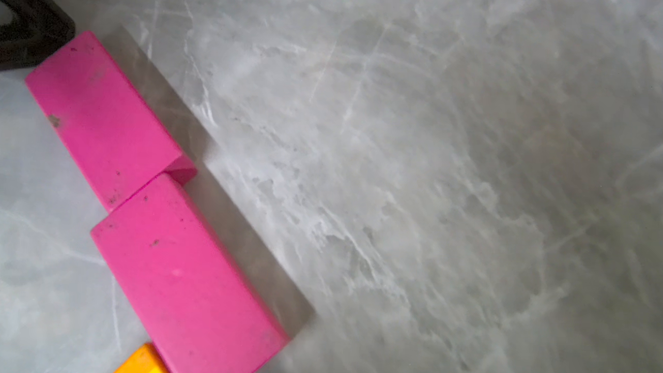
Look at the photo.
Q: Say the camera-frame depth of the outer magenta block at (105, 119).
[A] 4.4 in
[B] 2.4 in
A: A
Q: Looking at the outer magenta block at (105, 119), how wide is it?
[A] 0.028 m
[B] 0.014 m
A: A
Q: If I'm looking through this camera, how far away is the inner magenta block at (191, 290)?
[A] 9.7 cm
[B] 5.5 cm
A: A
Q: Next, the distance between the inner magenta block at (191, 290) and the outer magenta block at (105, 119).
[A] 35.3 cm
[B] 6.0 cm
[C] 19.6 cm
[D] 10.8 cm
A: B
